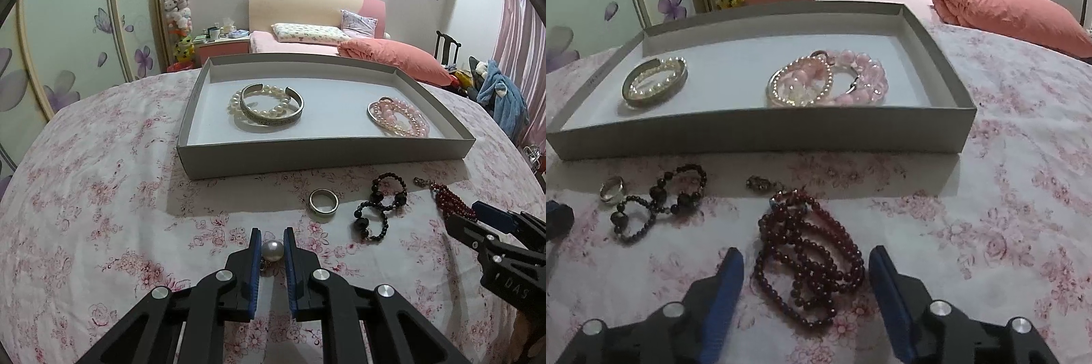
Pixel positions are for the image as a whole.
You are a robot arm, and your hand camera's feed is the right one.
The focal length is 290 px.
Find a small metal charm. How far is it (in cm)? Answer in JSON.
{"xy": [759, 184], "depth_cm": 15.6}
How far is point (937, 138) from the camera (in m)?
0.152
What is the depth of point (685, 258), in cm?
13.2
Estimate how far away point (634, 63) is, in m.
0.288
